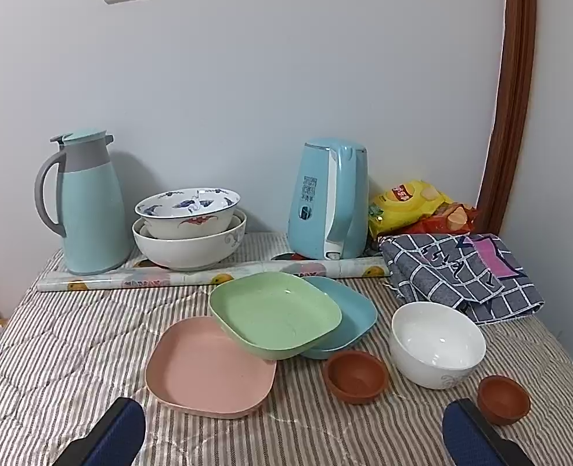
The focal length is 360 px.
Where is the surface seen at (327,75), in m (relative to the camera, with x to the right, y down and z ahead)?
(0.074, -0.305, 0.637)

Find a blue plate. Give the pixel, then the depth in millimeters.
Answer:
(352, 314), 479 millimeters

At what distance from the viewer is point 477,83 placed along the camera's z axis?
2.227ft

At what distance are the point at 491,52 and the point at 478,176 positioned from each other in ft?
1.025

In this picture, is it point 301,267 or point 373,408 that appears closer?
point 373,408

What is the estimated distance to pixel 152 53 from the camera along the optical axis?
1.853 feet

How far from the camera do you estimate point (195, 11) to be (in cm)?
54.8

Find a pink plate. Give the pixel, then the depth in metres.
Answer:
(208, 366), 0.384 metres

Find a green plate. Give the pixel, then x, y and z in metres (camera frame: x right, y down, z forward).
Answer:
(274, 314), at (-0.015, 0.100, 0.437)

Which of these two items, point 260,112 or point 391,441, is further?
point 260,112

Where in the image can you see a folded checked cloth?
[462,267]

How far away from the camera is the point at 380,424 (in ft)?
1.064

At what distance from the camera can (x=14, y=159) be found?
569 mm

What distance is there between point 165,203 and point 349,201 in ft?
1.105

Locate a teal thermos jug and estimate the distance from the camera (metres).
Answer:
(86,203), 0.516 metres

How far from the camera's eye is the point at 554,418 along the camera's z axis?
1.022 ft

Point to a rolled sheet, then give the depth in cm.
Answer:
(208, 276), 53.7 cm

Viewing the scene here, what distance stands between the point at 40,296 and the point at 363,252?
0.580m

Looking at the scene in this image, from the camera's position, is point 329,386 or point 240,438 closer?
point 240,438

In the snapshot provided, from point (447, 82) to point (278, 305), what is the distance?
596mm

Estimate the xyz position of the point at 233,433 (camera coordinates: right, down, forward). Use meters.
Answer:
(-0.054, 0.194, 0.310)

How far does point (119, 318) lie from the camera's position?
0.459 metres

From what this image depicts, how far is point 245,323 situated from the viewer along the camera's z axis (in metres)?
0.418
